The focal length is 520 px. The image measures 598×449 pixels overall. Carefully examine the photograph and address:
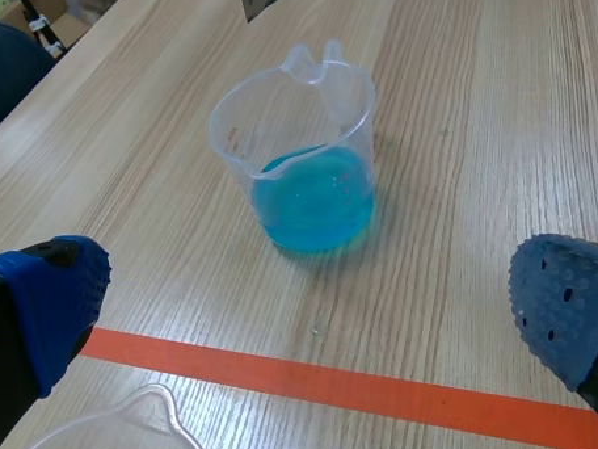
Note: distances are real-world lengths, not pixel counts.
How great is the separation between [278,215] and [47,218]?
8.95 inches

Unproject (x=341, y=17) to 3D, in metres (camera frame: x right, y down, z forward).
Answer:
(0.042, -0.205, 0.519)

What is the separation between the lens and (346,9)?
528 millimetres

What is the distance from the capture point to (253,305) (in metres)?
0.31

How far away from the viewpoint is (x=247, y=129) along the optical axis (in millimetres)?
321

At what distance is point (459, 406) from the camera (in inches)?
9.47

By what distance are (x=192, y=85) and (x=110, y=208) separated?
163mm

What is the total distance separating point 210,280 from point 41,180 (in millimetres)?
228

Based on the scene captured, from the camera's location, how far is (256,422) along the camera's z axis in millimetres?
257

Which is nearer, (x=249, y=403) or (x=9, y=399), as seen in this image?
(x=9, y=399)

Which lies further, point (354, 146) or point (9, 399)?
point (354, 146)

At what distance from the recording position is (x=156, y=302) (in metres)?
0.33

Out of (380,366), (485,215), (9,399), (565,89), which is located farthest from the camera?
(565,89)

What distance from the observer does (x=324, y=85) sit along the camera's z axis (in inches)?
12.60

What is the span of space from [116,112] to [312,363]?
0.35 m

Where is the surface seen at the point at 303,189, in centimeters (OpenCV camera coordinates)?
(0.2, -1.8, 27.4)

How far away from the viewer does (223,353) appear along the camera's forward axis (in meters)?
0.29
